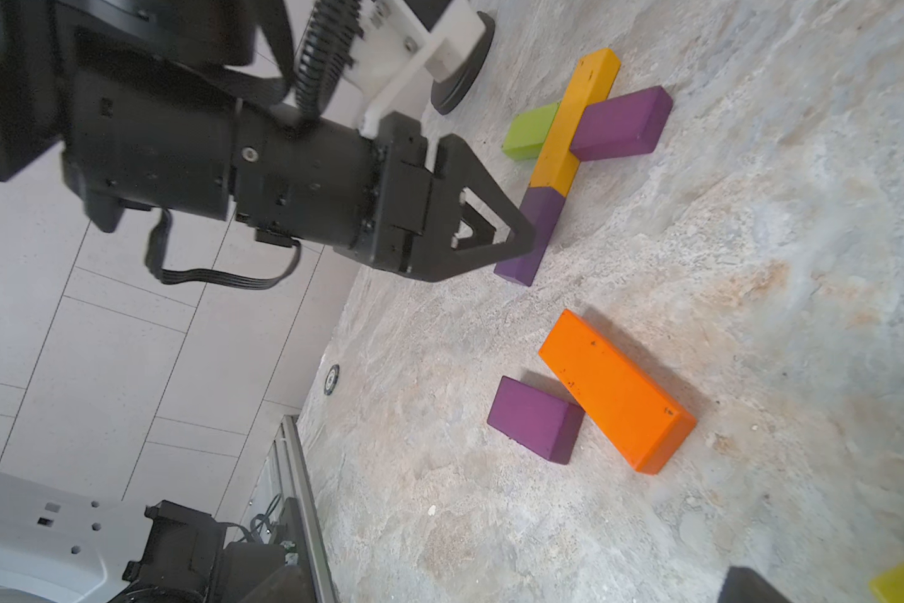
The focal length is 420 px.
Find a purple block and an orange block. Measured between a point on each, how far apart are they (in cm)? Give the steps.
Purple block: pixel (538, 418), depth: about 22.6 cm
Orange block: pixel (638, 415), depth: about 17.8 cm
Offset across the image: about 4.1 cm
Depth offset = 22.6 - 17.8 = 4.8 cm
Straight-line distance = sqrt(offset across the image^2 + depth offset^2) = sqrt(4.1^2 + 4.8^2) = 6.3 cm
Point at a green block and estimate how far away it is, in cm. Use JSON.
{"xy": [529, 126], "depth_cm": 33.1}
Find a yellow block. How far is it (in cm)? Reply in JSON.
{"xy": [588, 89], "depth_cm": 28.1}
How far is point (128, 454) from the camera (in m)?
0.631
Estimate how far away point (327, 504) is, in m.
0.460
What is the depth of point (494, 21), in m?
0.515
